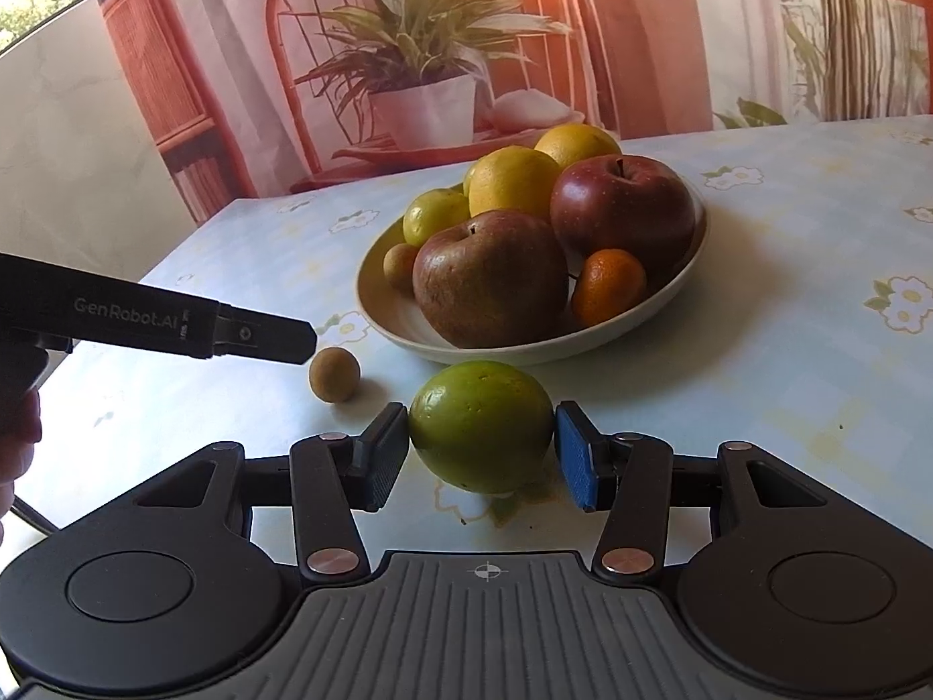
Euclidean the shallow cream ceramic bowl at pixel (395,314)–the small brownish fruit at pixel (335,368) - 5.2 centimeters.
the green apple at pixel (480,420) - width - 3.9 centimeters.
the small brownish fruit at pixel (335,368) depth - 22.3 centimeters.
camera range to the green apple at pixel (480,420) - 12.4 centimeters.
